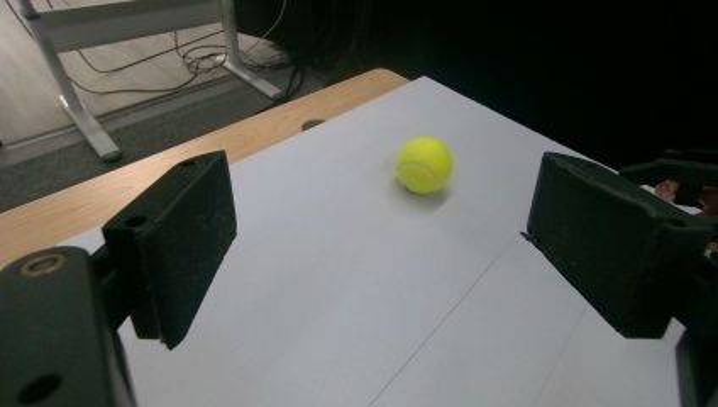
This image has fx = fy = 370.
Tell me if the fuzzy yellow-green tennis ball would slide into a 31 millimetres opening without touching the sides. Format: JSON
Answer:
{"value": false}
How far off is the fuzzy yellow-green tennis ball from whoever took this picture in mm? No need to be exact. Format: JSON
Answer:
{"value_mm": 406}
